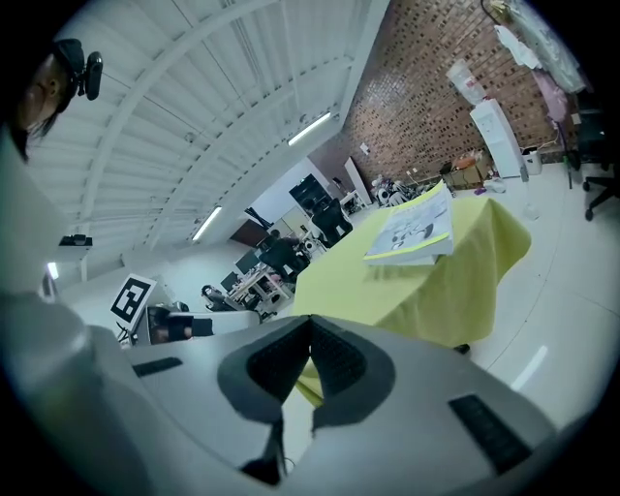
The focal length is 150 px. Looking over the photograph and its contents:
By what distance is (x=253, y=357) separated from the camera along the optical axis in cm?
5.9

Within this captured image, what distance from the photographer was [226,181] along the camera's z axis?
3.556 metres

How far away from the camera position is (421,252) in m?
0.245

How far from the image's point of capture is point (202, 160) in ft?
7.484

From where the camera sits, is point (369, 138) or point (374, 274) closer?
point (374, 274)

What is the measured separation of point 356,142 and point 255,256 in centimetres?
465.6

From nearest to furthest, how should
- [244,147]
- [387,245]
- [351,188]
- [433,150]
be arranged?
[387,245]
[433,150]
[244,147]
[351,188]

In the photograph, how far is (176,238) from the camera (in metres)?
3.644

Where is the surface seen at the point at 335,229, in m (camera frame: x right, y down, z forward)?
(0.421, -0.284, 2.391)

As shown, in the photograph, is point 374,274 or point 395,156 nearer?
point 374,274

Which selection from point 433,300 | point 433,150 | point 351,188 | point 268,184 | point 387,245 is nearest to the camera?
point 433,300

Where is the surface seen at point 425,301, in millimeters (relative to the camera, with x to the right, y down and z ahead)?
(226, 109, 235)

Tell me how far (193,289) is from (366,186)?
6.600 metres

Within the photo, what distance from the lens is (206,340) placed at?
2.50 inches

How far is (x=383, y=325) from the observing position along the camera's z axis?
0.247m

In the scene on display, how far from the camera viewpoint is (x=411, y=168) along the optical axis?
9.255ft

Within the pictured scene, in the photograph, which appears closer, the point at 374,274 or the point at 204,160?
the point at 374,274

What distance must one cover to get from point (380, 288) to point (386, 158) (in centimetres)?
437.9

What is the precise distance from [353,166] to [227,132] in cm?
428.7

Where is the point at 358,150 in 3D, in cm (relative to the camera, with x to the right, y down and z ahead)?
(160.4, -315.0, 421.5)

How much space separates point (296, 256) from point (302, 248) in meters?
0.304

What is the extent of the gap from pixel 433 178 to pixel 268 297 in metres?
4.871

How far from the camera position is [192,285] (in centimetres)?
323.3
